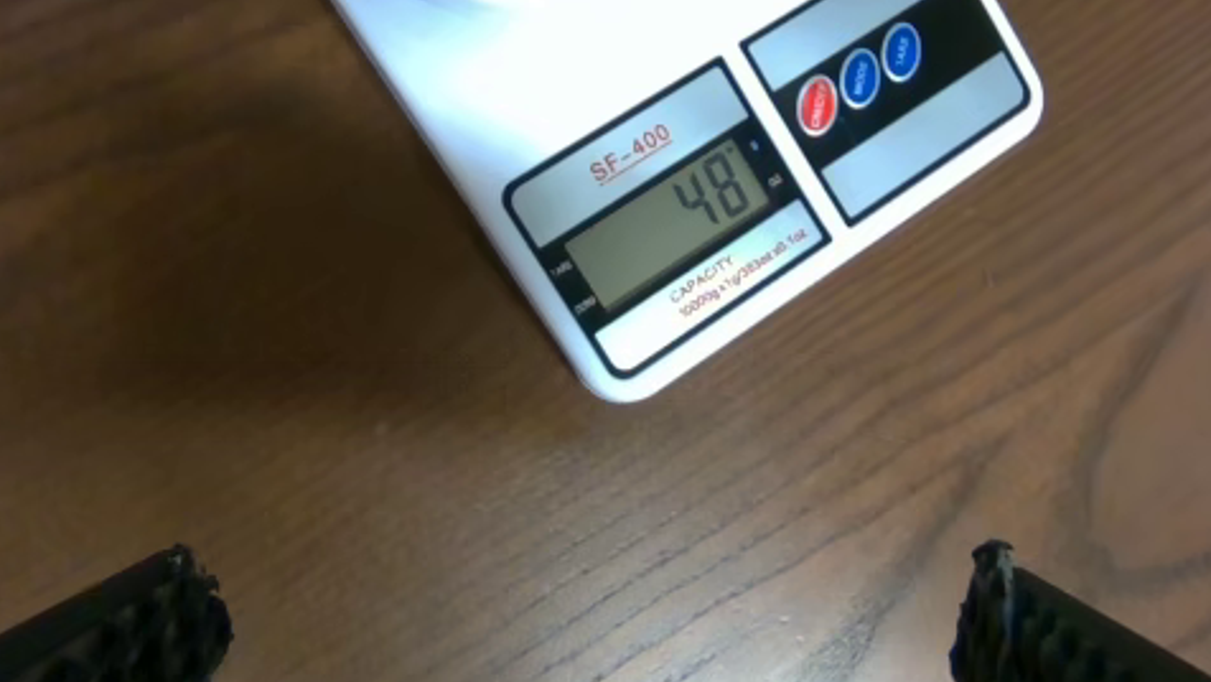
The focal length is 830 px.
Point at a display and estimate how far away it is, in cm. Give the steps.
Pixel: (683, 215)
Edges: (587, 277), (751, 171)
Size in pixels = √((751 - 587)² + (277 - 171)²) = 195 px
True size ≈ 5.1 cm
Depth = focal length × true size / size in pixels = 830 × 5.1 / 195 = 21.7 cm
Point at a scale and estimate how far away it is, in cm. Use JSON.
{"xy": [695, 118], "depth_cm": 20.8}
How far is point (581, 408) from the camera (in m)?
0.214
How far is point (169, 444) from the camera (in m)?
0.197
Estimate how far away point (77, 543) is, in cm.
19.1
